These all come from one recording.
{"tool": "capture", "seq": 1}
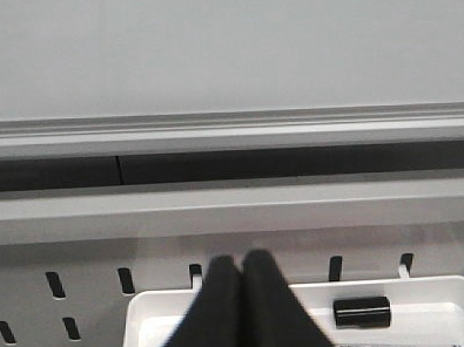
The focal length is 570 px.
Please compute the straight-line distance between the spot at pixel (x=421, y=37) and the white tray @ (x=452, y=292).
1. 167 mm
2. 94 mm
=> 1. 167 mm
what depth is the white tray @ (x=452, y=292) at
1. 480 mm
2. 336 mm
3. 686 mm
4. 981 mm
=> 2. 336 mm
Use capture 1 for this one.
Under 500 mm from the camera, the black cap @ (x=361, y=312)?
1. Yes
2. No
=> 1. Yes
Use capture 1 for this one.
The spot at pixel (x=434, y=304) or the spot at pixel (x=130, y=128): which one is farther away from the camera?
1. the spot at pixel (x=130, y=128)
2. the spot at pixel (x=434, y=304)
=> 2. the spot at pixel (x=434, y=304)
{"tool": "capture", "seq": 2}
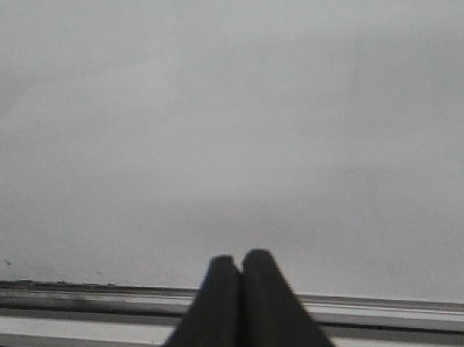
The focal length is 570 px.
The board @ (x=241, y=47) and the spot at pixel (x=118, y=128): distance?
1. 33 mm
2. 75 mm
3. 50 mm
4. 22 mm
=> 2. 75 mm
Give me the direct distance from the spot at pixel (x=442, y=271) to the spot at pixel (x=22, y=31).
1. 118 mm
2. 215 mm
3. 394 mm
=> 2. 215 mm
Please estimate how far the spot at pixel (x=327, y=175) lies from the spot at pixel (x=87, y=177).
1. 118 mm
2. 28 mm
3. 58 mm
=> 1. 118 mm
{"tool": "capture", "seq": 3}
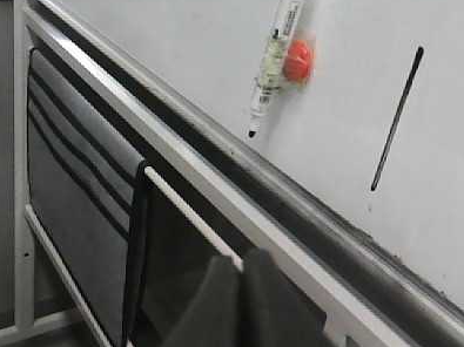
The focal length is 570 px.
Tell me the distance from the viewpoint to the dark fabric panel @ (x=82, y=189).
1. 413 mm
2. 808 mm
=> 2. 808 mm
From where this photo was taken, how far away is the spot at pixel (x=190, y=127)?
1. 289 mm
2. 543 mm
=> 2. 543 mm
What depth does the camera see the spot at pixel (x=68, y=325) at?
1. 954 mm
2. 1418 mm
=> 2. 1418 mm
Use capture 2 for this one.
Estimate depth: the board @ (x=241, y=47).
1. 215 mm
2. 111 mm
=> 1. 215 mm
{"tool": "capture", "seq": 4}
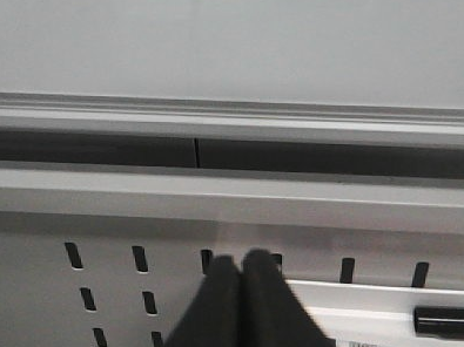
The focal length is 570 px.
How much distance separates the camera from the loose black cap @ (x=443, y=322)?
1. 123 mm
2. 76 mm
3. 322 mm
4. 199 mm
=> 3. 322 mm
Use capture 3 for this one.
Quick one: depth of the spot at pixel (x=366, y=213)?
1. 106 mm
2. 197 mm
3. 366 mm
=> 3. 366 mm
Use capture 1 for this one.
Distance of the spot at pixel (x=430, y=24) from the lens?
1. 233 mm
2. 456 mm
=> 1. 233 mm
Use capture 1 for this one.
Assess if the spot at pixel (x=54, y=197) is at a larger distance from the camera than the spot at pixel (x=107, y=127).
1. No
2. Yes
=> 2. Yes
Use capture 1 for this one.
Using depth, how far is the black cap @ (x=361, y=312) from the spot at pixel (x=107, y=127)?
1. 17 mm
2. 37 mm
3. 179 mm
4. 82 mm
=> 3. 179 mm
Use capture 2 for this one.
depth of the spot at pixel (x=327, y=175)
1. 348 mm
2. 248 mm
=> 2. 248 mm
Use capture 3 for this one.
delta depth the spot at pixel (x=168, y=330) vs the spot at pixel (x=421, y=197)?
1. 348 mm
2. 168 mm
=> 1. 348 mm
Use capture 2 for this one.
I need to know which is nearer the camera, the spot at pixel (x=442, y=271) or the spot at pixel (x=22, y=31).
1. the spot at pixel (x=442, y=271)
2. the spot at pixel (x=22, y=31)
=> 2. the spot at pixel (x=22, y=31)
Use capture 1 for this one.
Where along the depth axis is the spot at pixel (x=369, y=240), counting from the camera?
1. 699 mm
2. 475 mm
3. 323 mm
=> 3. 323 mm
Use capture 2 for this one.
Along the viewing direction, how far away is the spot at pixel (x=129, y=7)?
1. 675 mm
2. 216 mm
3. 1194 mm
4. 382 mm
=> 2. 216 mm
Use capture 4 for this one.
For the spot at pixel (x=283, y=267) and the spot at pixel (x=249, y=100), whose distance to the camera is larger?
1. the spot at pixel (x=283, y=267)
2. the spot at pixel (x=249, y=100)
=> 1. the spot at pixel (x=283, y=267)
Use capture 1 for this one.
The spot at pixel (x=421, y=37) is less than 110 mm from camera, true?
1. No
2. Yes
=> 1. No
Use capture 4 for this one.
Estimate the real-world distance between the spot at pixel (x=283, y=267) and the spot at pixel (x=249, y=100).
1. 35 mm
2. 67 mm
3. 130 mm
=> 3. 130 mm
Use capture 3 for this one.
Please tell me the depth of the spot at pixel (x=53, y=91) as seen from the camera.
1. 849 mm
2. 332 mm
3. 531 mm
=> 1. 849 mm
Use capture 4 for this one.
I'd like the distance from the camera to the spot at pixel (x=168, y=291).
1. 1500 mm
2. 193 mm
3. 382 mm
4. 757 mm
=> 3. 382 mm
